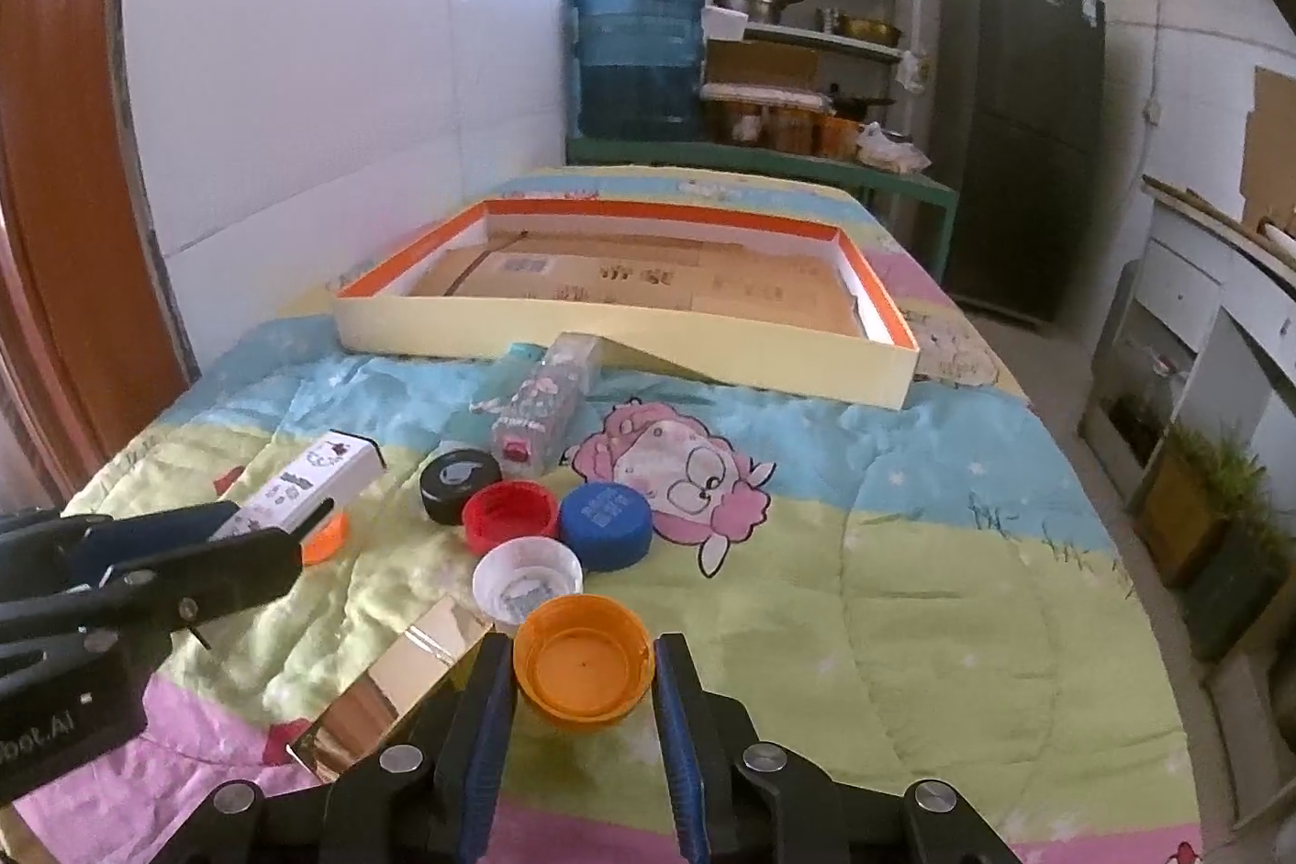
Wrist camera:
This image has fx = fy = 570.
Prompt: Say whether the orange cap seen at <580, 651> appears up or down from the Hello Kitty box seen at <723, 295> in the image.
Response: Down

Prompt: Would a robot that picked up the orange cap seen at <580, 651> and carried it to the Hello Kitty box seen at <723, 295> need to move it farther from the camera or closer to the camera?
Response: Farther

Prompt: In the robot's view, is the orange cap seen at <580, 651> narrower than 17 millimetres?
Response: No

